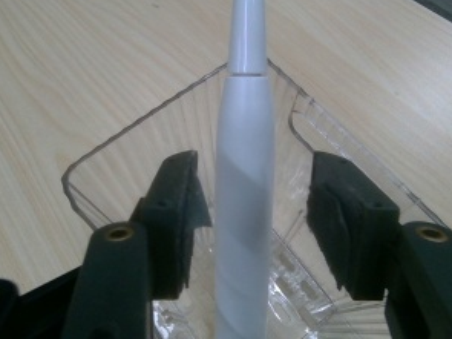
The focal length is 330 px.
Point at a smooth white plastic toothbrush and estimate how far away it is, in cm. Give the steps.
Pixel: (244, 129)
Endpoints: (216, 154), (273, 155)
Span in pixels = √((273 - 216)² + (155 - 154)²) = 57 px
Real span ≈ 1.8 cm
Depth = focal length · real span / span in pixels = 330 · 1.8 / 57 = 10.4 cm
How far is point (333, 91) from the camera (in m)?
0.273
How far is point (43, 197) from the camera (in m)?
0.227
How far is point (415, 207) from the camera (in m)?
0.222
